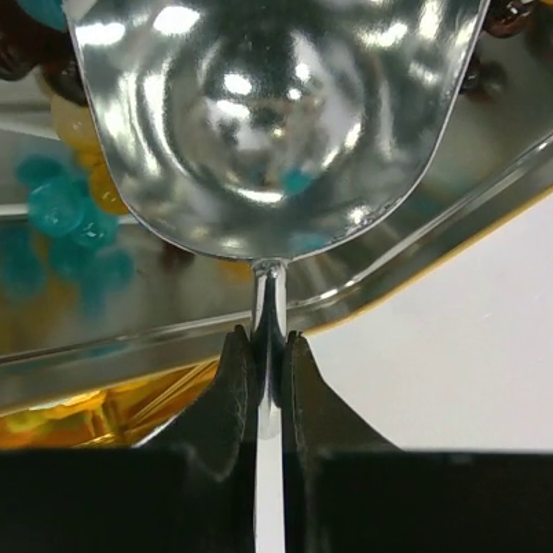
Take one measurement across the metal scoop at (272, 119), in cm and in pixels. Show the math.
True size ≈ 6.7 cm
Opposite edges: (90, 10), (404, 198)
Size in the image = sqrt((404 - 90)^2 + (198 - 10)^2) = 366 px
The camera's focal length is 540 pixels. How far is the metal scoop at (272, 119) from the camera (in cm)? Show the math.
Depth = focal length * true size / size in the image = 540 * 6.7 / 366 = 9.9 cm
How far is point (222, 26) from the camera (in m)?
0.095
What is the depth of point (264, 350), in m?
0.126
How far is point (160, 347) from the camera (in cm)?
15.8
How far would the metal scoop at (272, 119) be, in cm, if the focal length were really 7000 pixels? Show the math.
Depth = focal length * true size / size in the image = 7000 * 6.7 / 366 = 128.1 cm
